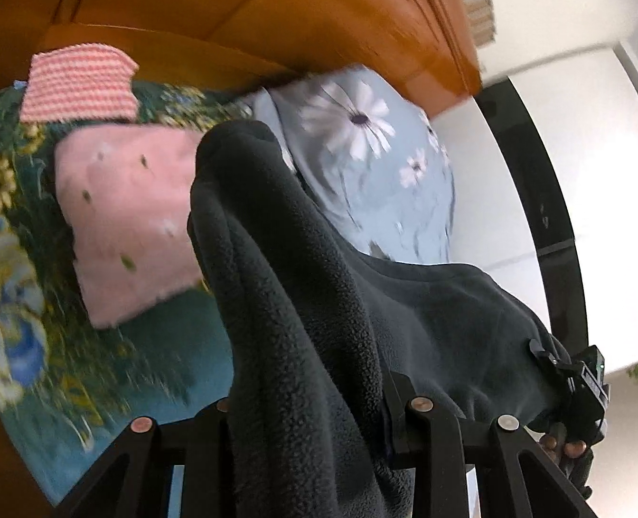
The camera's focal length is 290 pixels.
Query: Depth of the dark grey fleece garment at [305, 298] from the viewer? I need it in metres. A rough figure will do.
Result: It's roughly 0.10 m from the lens.
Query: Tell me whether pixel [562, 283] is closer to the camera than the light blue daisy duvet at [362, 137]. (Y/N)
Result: N
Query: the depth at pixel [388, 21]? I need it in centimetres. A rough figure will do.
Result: 52 cm.
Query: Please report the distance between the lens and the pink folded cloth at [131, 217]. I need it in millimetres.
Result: Depth: 337 mm.
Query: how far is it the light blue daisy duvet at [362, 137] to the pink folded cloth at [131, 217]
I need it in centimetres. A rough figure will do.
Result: I'd say 50 cm.
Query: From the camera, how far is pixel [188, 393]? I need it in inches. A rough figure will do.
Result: Close to 14 in.
